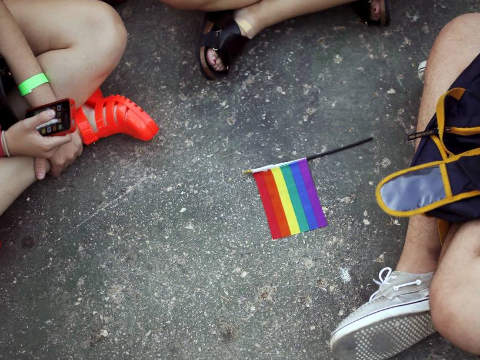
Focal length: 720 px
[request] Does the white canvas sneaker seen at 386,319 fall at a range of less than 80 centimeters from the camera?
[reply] no
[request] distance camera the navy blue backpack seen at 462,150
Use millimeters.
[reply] 1044 millimeters
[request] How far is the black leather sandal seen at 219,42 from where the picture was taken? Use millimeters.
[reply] 1268 millimeters
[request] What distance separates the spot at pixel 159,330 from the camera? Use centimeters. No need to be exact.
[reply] 117 centimeters
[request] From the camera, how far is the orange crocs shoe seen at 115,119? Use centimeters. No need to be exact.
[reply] 123 centimeters
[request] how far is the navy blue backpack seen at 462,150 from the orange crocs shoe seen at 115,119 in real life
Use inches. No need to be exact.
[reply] 23 inches
